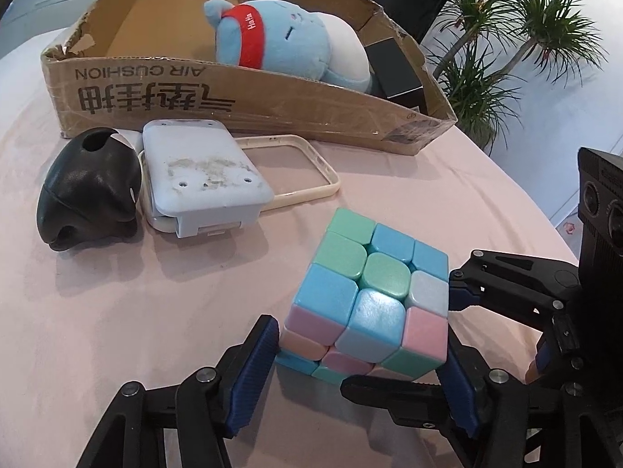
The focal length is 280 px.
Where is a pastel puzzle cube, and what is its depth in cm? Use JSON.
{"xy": [369, 305], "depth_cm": 8.9}
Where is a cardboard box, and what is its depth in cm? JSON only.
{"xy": [159, 78], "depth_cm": 12.6}
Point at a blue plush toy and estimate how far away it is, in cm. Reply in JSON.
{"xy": [274, 35], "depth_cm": 17.1}
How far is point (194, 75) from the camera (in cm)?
13.7
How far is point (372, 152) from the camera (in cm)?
30.2
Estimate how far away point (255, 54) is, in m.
0.174
